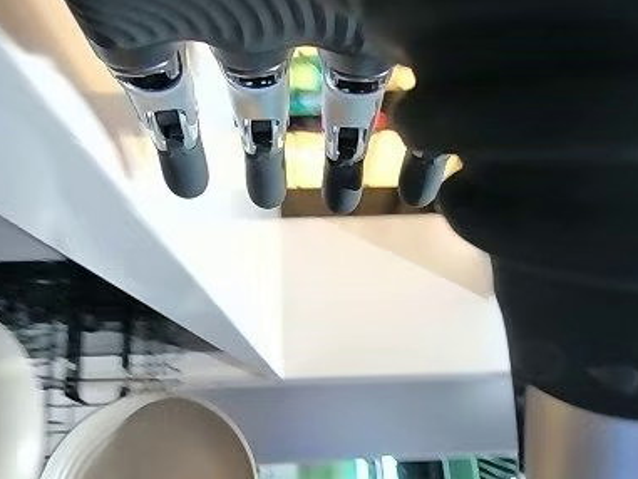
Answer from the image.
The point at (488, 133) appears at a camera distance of 0.06 m.
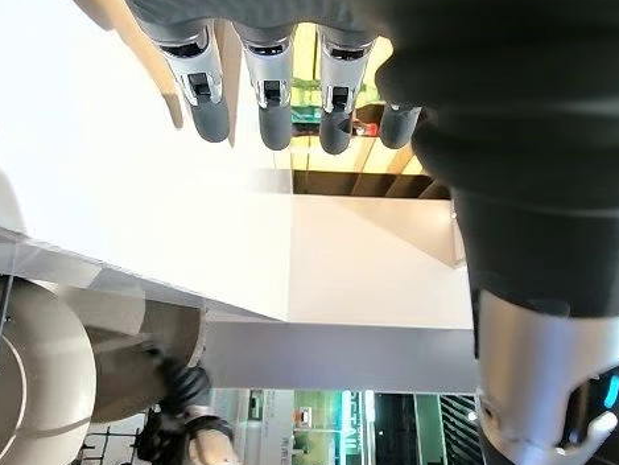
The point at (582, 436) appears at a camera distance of 0.08 m.
